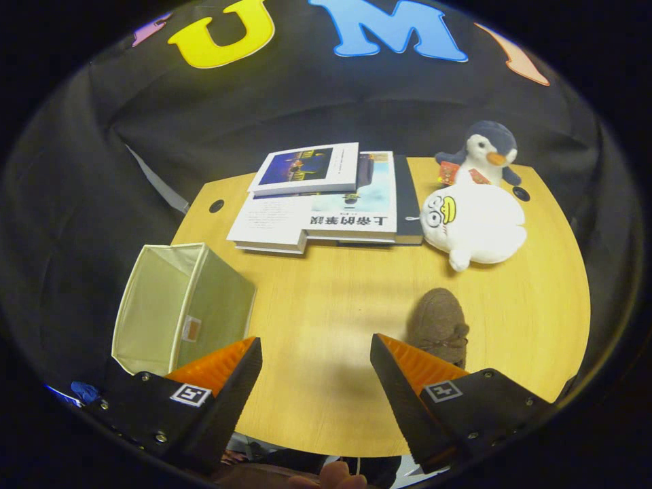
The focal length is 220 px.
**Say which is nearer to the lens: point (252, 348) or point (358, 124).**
Point (252, 348).

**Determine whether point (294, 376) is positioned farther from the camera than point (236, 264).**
No.

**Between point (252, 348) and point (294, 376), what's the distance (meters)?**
0.257 meters.

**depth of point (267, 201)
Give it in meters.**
0.461 meters.

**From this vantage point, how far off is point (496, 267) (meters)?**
0.325 meters.

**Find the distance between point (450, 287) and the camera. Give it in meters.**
0.334 meters.

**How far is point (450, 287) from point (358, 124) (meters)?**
0.501 meters.

